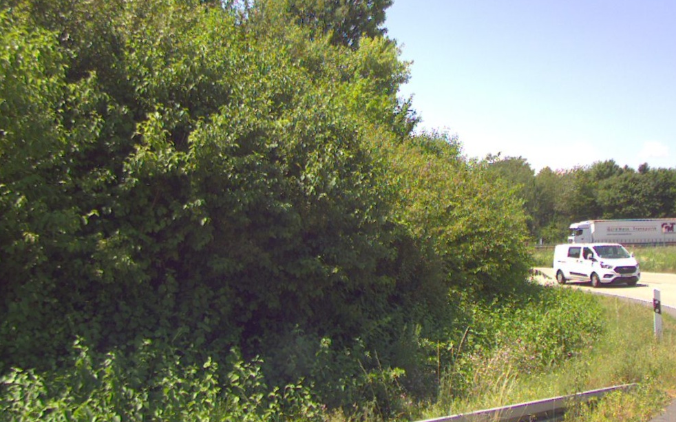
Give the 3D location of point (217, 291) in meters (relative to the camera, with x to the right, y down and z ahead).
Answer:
(-1.43, 0.92, 7.99)

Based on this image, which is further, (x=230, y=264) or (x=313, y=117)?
(x=313, y=117)

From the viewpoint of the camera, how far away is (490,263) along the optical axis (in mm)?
13380

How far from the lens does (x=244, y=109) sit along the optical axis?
7708 millimetres

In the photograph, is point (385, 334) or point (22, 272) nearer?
point (22, 272)

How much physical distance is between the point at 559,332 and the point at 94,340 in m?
8.55

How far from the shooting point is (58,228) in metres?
6.44

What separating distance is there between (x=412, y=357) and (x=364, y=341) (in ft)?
1.98

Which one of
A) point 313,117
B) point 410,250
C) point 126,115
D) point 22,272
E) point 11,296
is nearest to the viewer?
point 11,296

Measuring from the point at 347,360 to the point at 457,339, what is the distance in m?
2.50

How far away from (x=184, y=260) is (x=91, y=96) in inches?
83.7

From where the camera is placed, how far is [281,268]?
28.0ft

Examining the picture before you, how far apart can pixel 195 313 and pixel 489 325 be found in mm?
5229

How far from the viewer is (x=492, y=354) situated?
10.2 meters

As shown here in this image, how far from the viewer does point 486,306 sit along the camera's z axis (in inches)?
520

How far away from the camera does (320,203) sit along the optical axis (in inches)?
342

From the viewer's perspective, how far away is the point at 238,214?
7.80m

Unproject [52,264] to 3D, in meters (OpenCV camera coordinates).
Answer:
(-3.01, 0.53, 6.98)

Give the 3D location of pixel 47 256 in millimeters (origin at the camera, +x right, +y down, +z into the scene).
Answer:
(-3234, 482, 7339)

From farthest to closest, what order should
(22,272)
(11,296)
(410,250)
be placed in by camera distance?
(410,250), (22,272), (11,296)

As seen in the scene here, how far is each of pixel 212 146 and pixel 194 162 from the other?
30 centimetres

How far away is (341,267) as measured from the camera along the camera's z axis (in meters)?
8.94

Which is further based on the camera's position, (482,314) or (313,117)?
(482,314)
